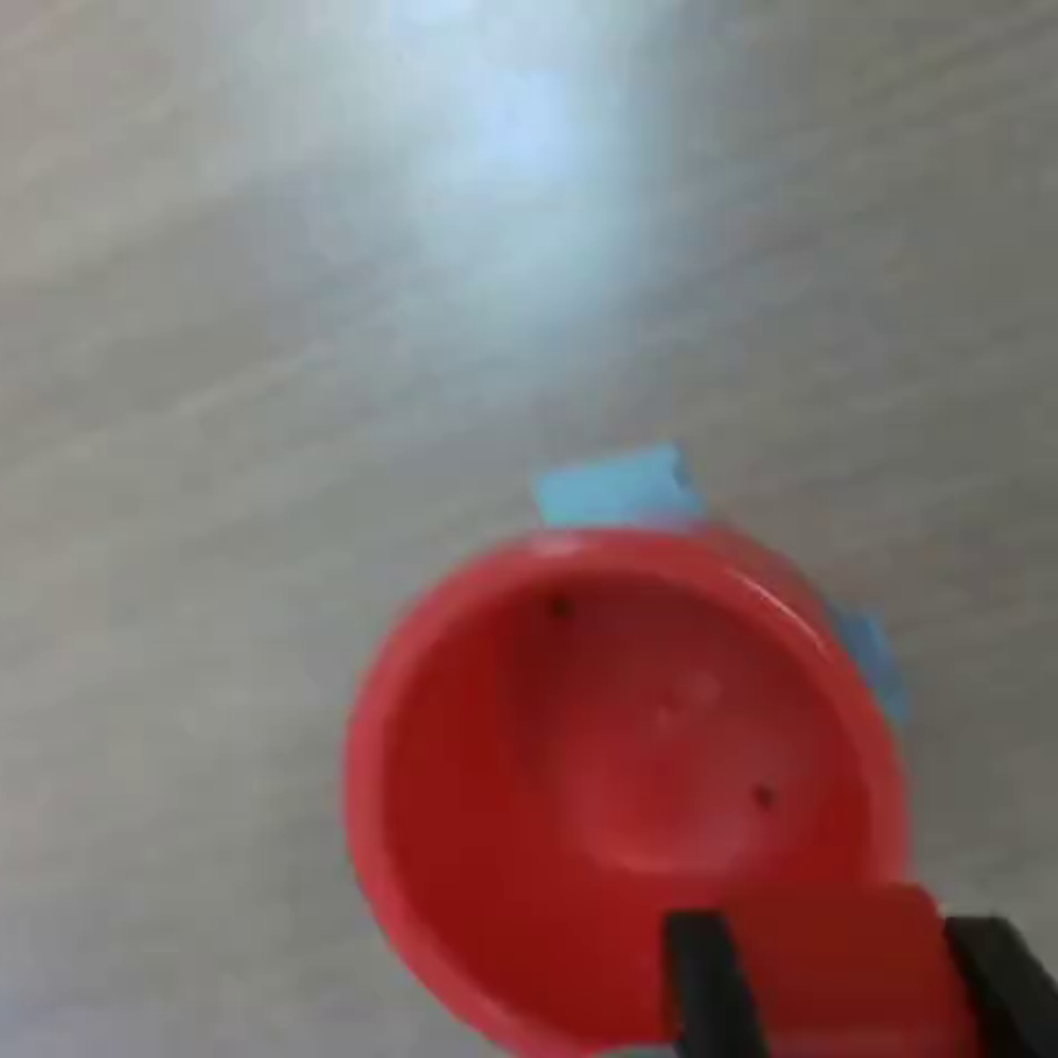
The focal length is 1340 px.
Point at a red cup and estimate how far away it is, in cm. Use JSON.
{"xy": [618, 728], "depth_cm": 29.4}
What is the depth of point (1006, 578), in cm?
27.8
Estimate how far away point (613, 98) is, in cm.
27.8
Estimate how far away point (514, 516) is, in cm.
29.8
